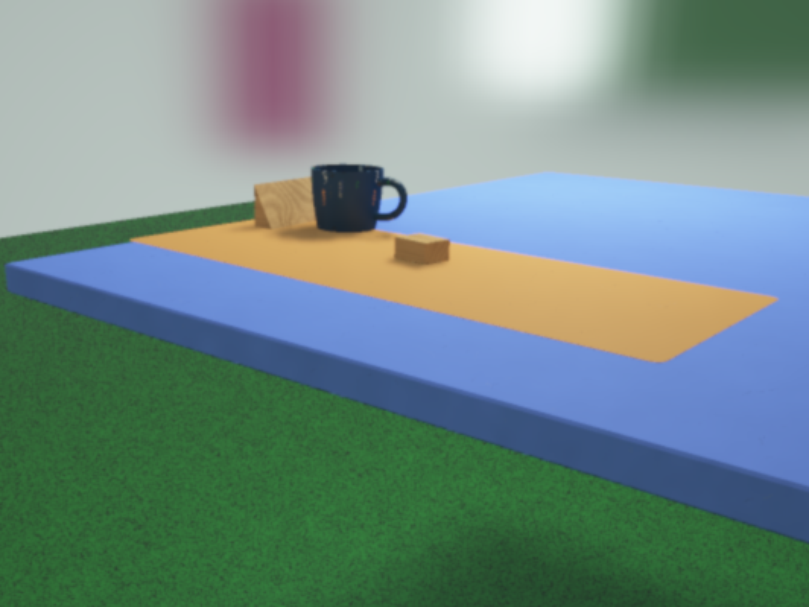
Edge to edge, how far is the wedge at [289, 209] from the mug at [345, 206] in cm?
2.2
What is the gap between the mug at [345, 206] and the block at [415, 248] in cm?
11.0
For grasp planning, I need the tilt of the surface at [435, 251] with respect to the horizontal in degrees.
90
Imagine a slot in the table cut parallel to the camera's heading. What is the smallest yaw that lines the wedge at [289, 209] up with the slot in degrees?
33
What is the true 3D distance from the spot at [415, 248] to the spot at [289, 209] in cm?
25.9
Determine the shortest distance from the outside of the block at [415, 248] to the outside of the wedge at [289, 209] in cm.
20.7
